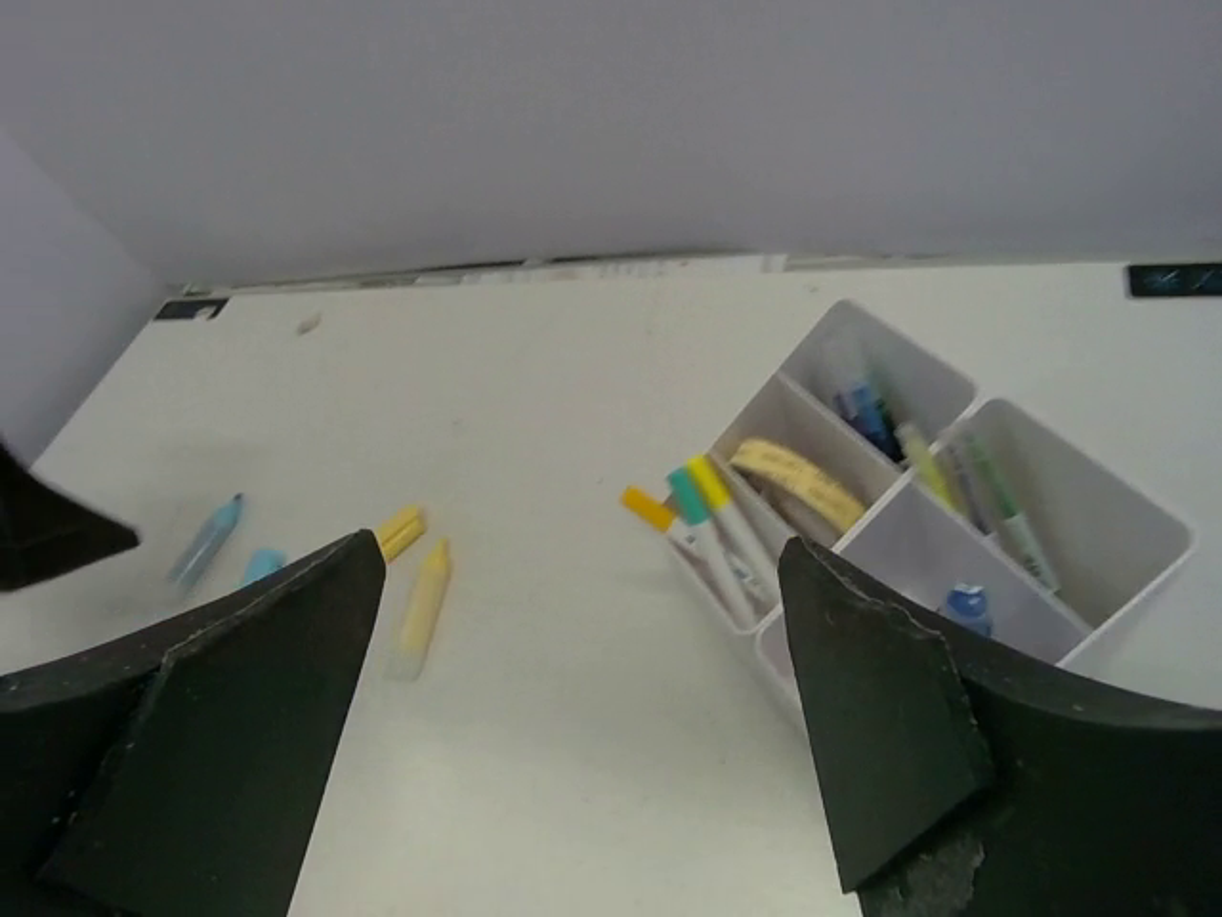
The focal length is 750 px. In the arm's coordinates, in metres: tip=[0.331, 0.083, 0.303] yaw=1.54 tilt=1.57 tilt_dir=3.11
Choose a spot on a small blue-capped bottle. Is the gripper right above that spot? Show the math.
Small blue-capped bottle: at (965, 606)
Going straight down, the gripper lands at: (782, 858)
Offset right in the image ≈ 0.093 m
Offset up in the image ≈ 0.054 m
Image right, in the arm's axes = (cos(yaw), sin(yaw)) = (cos(1.54), sin(1.54)) = (0.031, 1.000)
Image up, in the arm's axes = (-sin(yaw), cos(yaw)) = (-1.000, 0.031)
Move = offset right × image right + offset up × image up = 0.093 × (0.031, 1.000) + 0.054 × (-1.000, 0.031) = (-0.051, 0.095) m
Target = tip + move = (0.331, 0.083) + (-0.051, 0.095) = (0.280, 0.178) m
Distance to move = √((-0.051)² + 0.095²) = 0.108 m
Lined up (within 0.02 m)? 0.108 ≥ 0.02, so no
